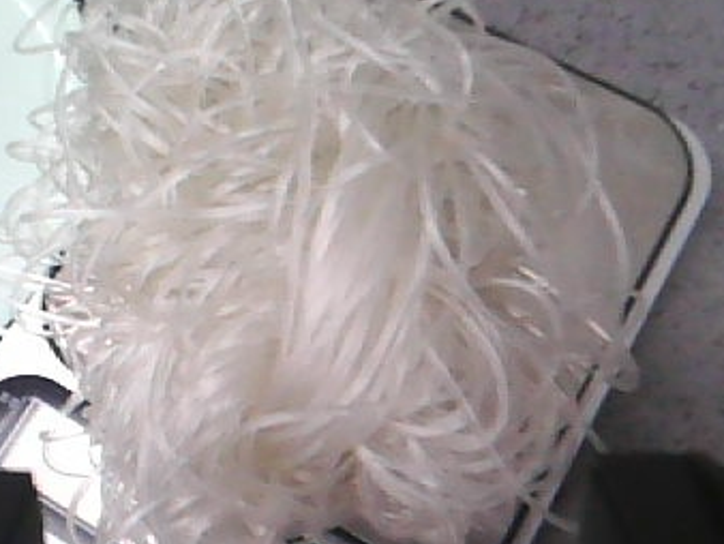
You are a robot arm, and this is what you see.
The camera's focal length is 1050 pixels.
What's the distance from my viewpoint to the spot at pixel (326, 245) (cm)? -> 21.1 cm
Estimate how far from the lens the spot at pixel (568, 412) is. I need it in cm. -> 27.3 cm
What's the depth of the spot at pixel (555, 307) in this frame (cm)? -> 25.1 cm
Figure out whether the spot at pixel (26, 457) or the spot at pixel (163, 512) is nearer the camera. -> the spot at pixel (163, 512)
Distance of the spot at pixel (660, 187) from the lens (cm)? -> 29.1 cm
